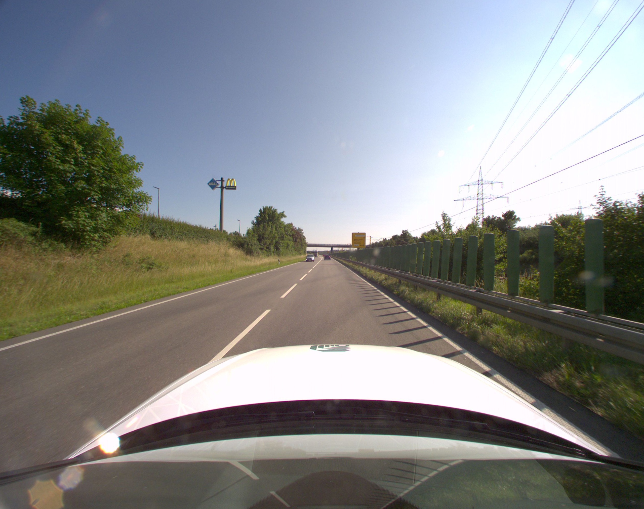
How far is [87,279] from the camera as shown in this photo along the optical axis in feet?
31.8

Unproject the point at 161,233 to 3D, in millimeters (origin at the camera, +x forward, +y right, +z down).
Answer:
(20398, -13987, -1620)

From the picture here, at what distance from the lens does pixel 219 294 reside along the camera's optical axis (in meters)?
9.20

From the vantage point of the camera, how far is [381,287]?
10.8m

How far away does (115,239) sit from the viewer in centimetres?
1459

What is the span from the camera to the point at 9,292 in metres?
7.16

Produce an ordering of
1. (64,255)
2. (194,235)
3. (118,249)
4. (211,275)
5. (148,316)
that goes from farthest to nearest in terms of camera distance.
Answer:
1. (194,235)
2. (211,275)
3. (118,249)
4. (64,255)
5. (148,316)

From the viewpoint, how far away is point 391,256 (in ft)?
43.0

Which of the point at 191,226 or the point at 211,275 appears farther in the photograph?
the point at 191,226

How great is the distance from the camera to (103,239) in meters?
13.1

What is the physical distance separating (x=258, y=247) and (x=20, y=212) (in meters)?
23.1

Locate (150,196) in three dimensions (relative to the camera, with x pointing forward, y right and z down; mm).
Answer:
(14606, -10663, -3402)

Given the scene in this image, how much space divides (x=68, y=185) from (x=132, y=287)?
5620mm

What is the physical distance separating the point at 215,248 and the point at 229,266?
660 cm

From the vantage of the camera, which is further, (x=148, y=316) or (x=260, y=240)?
(x=260, y=240)

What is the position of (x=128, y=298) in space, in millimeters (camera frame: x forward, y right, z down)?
(8299, -6817, 1528)

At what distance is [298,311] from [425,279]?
401 cm

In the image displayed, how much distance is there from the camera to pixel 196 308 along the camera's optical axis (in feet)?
22.5

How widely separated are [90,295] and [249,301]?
5.67m

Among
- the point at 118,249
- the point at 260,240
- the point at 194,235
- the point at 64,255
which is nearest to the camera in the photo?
the point at 64,255

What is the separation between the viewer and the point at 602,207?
483 centimetres

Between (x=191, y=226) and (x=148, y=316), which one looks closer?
(x=148, y=316)

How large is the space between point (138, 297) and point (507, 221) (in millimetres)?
61542
